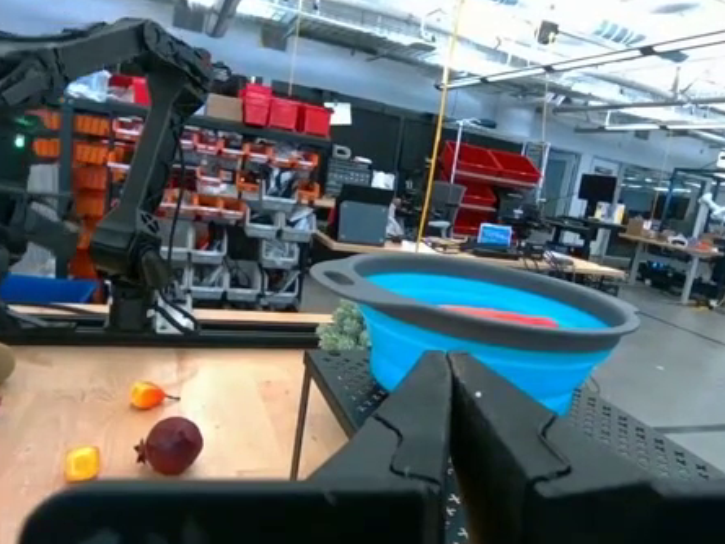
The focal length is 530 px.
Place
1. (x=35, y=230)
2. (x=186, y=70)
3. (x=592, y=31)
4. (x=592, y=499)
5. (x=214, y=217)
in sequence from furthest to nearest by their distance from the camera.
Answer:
(x=592, y=31) → (x=214, y=217) → (x=186, y=70) → (x=35, y=230) → (x=592, y=499)

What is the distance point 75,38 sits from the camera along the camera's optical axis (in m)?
0.587

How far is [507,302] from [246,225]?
207.3 centimetres

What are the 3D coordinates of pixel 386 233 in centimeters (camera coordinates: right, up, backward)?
(12.6, 18.9, -264.4)

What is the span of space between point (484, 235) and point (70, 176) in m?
2.138

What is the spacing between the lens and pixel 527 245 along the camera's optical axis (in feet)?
10.218

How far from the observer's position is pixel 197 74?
2.392ft

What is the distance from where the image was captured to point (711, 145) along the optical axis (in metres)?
5.823

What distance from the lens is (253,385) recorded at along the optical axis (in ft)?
2.188

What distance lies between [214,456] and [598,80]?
622.3 cm

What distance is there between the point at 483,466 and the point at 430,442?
1.4 centimetres

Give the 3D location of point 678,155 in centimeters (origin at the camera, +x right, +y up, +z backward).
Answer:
(365.8, 134.8, -590.2)

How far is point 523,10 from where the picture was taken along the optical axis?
490.0cm

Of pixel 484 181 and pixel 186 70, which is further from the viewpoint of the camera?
pixel 484 181

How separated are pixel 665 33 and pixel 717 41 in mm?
492

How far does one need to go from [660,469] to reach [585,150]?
625.5 centimetres

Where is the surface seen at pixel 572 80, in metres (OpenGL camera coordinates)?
(2.288, 2.078, -5.637)

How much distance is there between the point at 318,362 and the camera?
1.336ft

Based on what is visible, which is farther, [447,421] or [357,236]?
[357,236]

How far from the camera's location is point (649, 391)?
3.404 metres

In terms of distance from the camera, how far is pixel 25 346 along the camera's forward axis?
691 mm

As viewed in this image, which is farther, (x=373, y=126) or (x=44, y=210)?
(x=373, y=126)

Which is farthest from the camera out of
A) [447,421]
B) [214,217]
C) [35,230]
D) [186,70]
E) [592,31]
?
[592,31]
